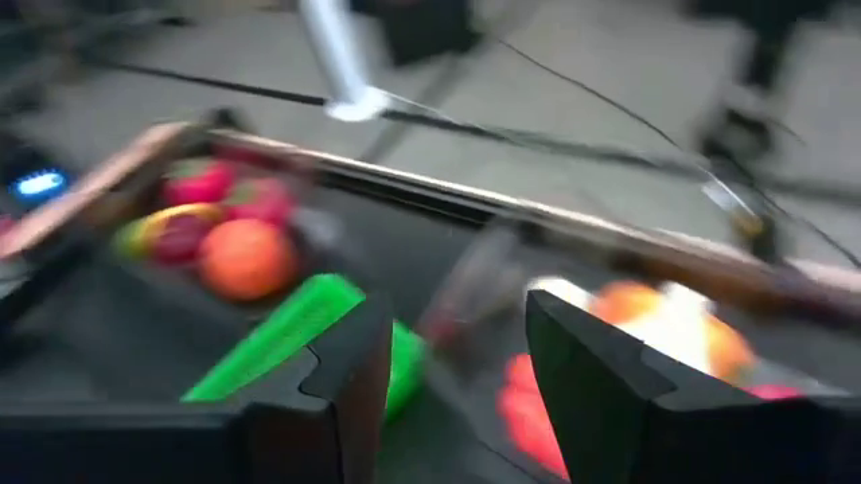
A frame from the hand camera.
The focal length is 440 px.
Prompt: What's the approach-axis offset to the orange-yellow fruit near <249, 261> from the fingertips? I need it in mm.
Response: The remaining forward travel before the fingers are even with the orange-yellow fruit near <249, 261> is 266 mm.

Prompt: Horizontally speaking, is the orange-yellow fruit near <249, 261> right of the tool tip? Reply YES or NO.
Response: NO

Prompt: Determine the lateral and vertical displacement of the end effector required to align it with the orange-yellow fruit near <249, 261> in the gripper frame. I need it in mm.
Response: The alignment correction needed for the orange-yellow fruit near <249, 261> in the tool frame is 172 mm left and 100 mm down.

